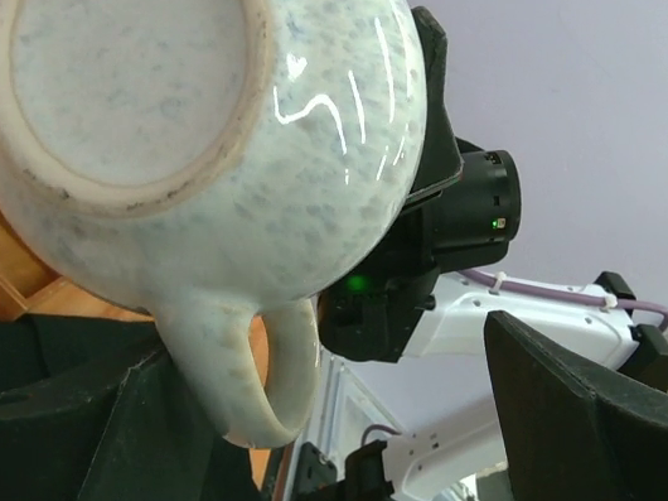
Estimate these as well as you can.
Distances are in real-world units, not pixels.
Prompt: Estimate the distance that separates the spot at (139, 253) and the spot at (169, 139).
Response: About 0.8 inches, straight-line.

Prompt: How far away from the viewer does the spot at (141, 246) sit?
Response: Maybe 3.2 inches.

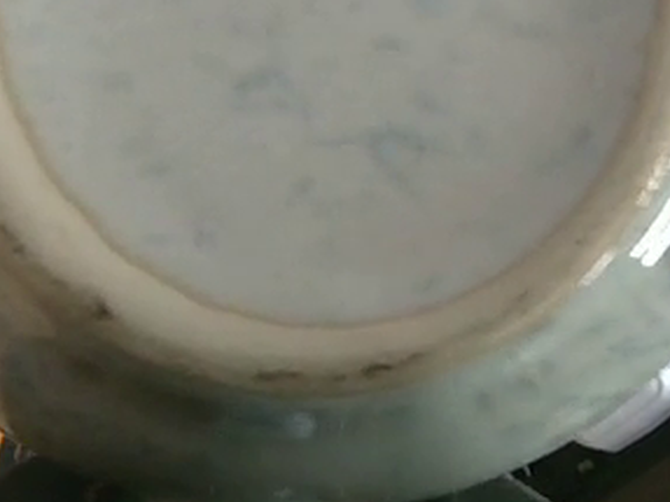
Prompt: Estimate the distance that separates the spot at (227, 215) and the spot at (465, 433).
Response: About 1.0 inches, straight-line.

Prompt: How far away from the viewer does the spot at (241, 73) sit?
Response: Maybe 2.4 inches.

